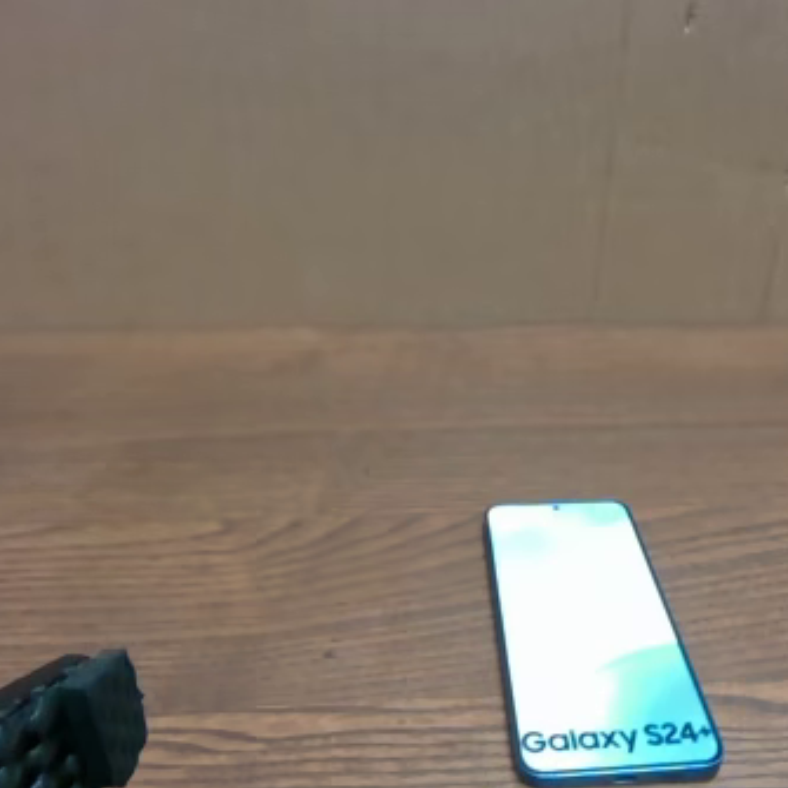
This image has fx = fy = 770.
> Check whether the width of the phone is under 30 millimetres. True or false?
False.
